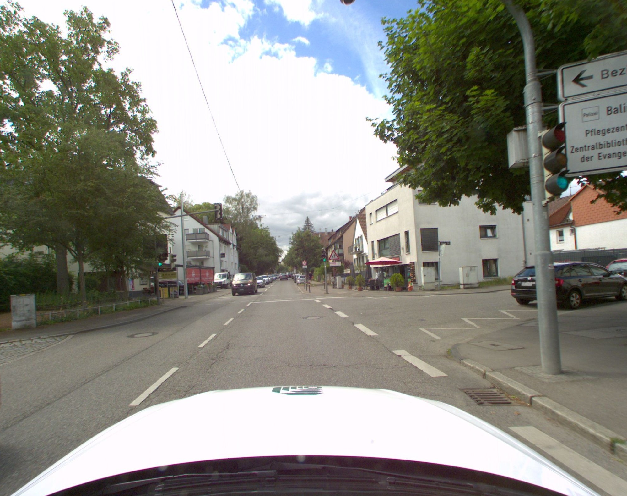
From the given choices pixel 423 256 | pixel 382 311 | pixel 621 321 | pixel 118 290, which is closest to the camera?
pixel 621 321

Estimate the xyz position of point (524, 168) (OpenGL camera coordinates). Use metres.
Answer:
(2.90, 1.07, -4.53)

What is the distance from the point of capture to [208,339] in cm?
723

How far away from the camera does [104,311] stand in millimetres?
12784

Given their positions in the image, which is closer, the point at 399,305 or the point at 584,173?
the point at 584,173

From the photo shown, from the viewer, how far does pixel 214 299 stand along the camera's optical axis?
2325 centimetres

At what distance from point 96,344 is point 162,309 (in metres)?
8.27

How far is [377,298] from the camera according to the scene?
1696 cm

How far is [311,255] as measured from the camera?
131 ft

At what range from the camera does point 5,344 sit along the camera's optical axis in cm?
265

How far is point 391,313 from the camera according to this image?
10.8 meters

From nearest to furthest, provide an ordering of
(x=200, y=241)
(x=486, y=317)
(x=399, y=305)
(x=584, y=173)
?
(x=584, y=173)
(x=486, y=317)
(x=399, y=305)
(x=200, y=241)

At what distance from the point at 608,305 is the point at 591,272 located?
1097 millimetres

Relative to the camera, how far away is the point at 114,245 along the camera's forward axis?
1259 cm

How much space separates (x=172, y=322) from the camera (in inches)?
414

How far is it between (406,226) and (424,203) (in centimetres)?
1598

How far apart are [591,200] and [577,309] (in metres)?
5.12

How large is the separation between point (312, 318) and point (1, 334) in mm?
8473

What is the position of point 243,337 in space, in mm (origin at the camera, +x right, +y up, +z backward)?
(-1804, -2268, -7535)

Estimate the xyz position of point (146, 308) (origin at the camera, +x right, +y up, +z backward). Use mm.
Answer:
(-9022, -3243, -15640)

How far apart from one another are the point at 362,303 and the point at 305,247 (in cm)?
2434

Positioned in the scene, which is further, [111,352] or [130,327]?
[130,327]

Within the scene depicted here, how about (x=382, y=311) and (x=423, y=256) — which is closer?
(x=382, y=311)
